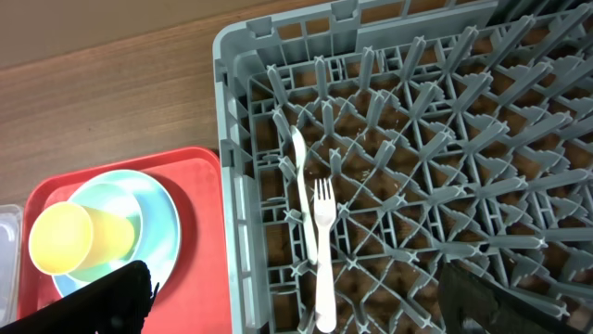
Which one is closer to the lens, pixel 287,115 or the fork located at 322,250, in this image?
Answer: the fork located at 322,250
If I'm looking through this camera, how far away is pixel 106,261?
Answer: approx. 34.9 cm
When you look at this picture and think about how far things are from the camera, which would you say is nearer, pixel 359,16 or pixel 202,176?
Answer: pixel 359,16
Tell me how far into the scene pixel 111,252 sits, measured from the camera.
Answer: approx. 34.7 cm
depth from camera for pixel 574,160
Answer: approx. 33.6 cm
